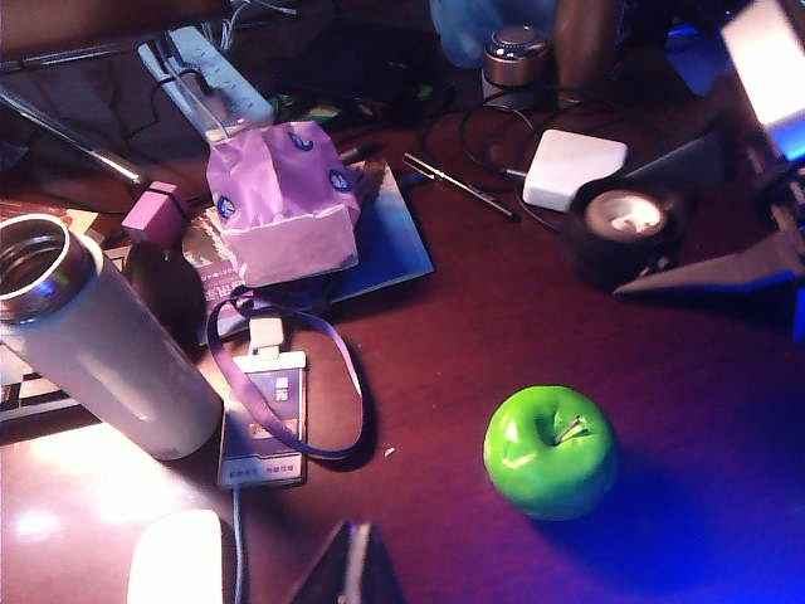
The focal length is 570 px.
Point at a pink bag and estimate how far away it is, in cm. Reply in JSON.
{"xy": [281, 183], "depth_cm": 44.6}
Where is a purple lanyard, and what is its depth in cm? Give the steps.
Position in the image: (242, 298)
Endpoints: (251, 413), (333, 330)
Size in the image = √((333 - 251)² + (413 - 330)²) = 117 px
Real size ≈ 9.1 cm
Depth = focal length · real size / size in the image = 570 · 9.1 / 117 = 44.3 cm
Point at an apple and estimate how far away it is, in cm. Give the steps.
Position in the image: (549, 443)
Endpoints: (505, 497), (596, 406)
Size in the image = √((596 - 505)² + (497 - 406)²) = 129 px
Real size ≈ 7.8 cm
Depth = focal length · real size / size in the image = 570 · 7.8 / 129 = 34.5 cm
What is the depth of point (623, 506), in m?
0.377
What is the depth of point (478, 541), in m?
0.373
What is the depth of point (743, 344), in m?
0.437
